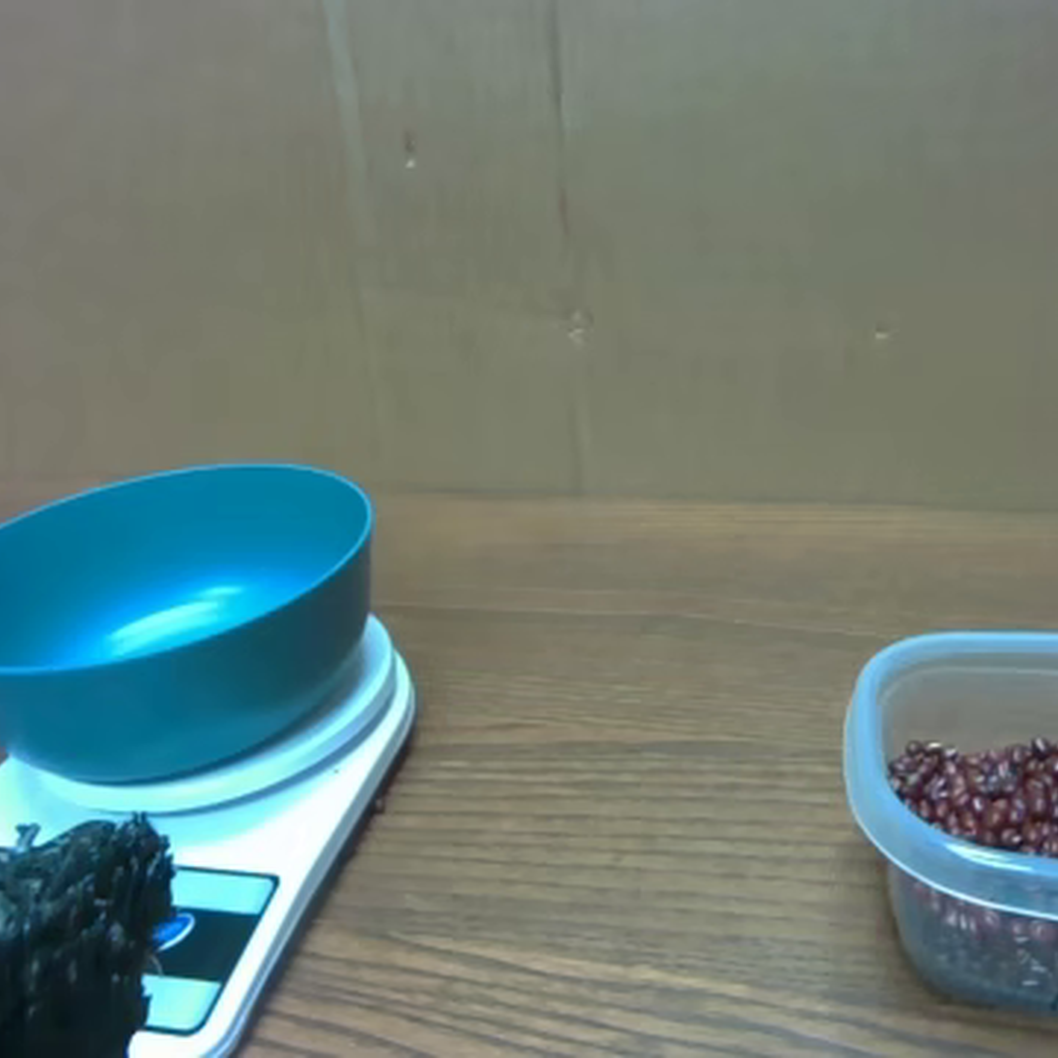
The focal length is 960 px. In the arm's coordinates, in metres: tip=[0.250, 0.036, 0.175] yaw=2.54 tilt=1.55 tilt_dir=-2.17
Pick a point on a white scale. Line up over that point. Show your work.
White scale: pixel (260, 821)
Where the gripper would land: below the picture
Offset right in the picture ≈ -0.141 m
Offset up in the picture ≈ 0.192 m
Picture right, in the arm's axes = (cos(yaw), sin(yaw)) = (cos(2.54), sin(2.54)) = (-0.824, 0.566)
Picture up, in the arm's axes = (-sin(yaw), cos(yaw)) = (-0.566, -0.824)
Move = offset right * picture right + offset up * picture up = -0.141 * (-0.824, 0.566) + 0.192 * (-0.566, -0.824) = (0.008, -0.238) m
Target = tip + move = (0.250, 0.036) + (0.008, -0.238) = (0.258, -0.202) m
Length of the move = sqrt(0.008^2 + (-0.238)^2) = 0.238 m
Lined up before the move (within 0.02 m)? 0.238 >= 0.02, so no
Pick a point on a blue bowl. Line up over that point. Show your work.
Blue bowl: pixel (154, 621)
Where the gripper would land: below the picture
Offset right in the picture ≈ -0.224 m
Offset up in the picture ≈ 0.298 m
Picture right, in the arm's axes = (cos(yaw), sin(yaw)) = (cos(2.54), sin(2.54)) = (-0.824, 0.566)
Picture up, in the arm's axes = (-sin(yaw), cos(yaw)) = (-0.566, -0.824)
Move = offset right * picture right + offset up * picture up = -0.224 * (-0.824, 0.566) + 0.298 * (-0.566, -0.824) = (0.016, -0.372) m
Target = tip + move = (0.250, 0.036) + (0.016, -0.372) = (0.266, -0.336) m
Length of the move = sqrt(0.016^2 + (-0.372)^2) = 0.372 m
Lined up before the move (within 0.02 m)? 0.372 >= 0.02, so no
